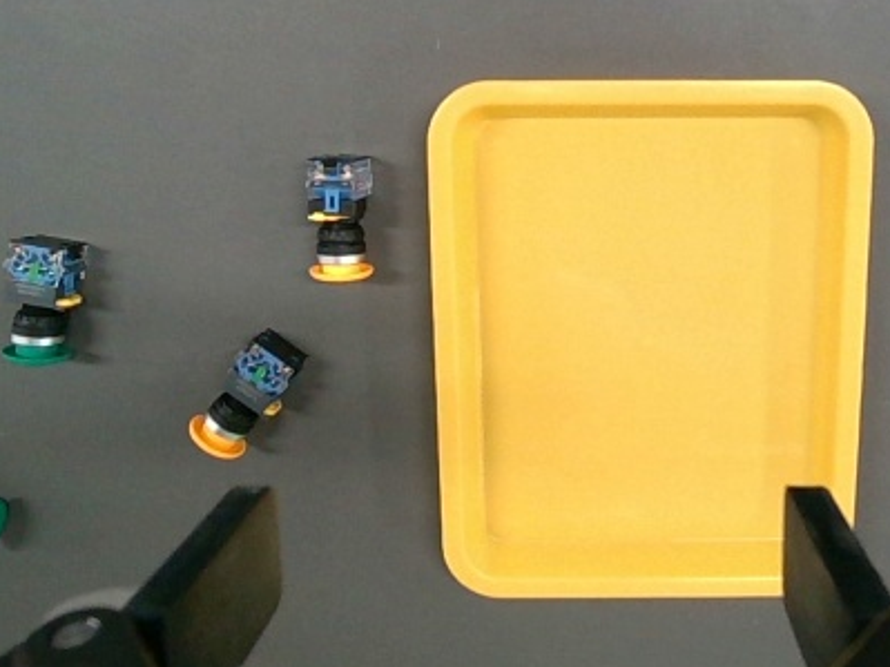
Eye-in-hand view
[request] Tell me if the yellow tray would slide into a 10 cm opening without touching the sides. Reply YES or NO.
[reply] NO
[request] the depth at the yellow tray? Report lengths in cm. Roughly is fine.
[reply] 55 cm
